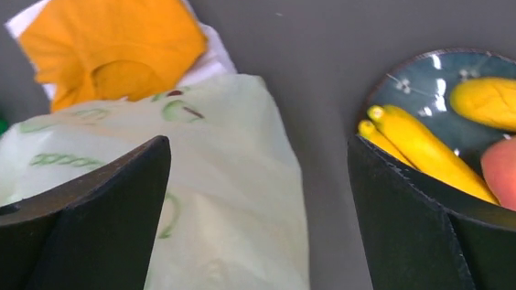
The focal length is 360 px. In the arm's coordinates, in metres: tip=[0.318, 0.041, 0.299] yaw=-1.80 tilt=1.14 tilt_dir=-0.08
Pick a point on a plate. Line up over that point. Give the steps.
Plate: pixel (418, 87)
Spot straight below the gripper: (336, 171)
Error right in the image ~ 0.095 m
Error up in the image ~ 0.088 m
Image right, in the arm's axes = (cos(yaw), sin(yaw)) = (cos(-1.80), sin(-1.80)) = (-0.227, -0.974)
Image up, in the arm's axes = (-sin(yaw), cos(yaw)) = (0.974, -0.227)
Move = error right * image right + error up * image up = 0.095 * (-0.227, -0.974) + 0.088 * (0.974, -0.227) = (0.064, -0.113) m
Target = tip + move = (0.318, 0.041) + (0.064, -0.113) = (0.382, -0.072) m
Length of the move = sqrt(0.064**2 + (-0.113)**2) = 0.130 m
Already lined up (within 0.02 m)? 0.130 >= 0.02, so no
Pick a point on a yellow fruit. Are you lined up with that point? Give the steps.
Yellow fruit: pixel (503, 103)
Spot straight below the gripper: (336, 171)
Error right in the image ~ 0.160 m
Error up in the image ~ 0.056 m
Image right, in the arm's axes = (cos(yaw), sin(yaw)) = (cos(-1.80), sin(-1.80)) = (-0.227, -0.974)
Image up, in the arm's axes = (-sin(yaw), cos(yaw)) = (0.974, -0.227)
Move = error right * image right + error up * image up = 0.160 * (-0.227, -0.974) + 0.056 * (0.974, -0.227) = (0.018, -0.169) m
Target = tip + move = (0.318, 0.041) + (0.018, -0.169) = (0.336, -0.128) m
Length of the move = sqrt(0.018**2 + (-0.169)**2) = 0.170 m
Lined up (within 0.02 m)? 0.170 >= 0.02, so no
